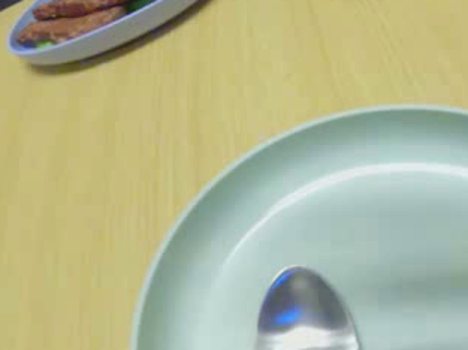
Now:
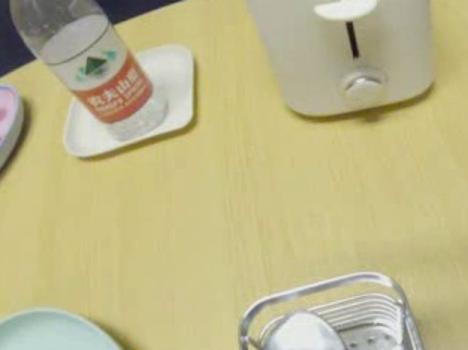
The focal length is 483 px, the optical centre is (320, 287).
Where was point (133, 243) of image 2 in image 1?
out of view
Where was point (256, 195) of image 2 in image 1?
out of view
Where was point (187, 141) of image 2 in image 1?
out of view
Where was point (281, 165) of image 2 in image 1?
out of view
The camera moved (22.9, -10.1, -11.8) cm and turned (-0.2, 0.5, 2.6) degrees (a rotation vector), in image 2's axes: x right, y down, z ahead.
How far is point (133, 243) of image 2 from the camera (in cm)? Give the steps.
Same point in image 1: out of view, so can't triangulate
Depth by eye: about 34.8 cm
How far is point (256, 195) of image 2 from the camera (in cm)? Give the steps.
Same point in image 1: out of view, so can't triangulate
Depth by eye: about 34.4 cm
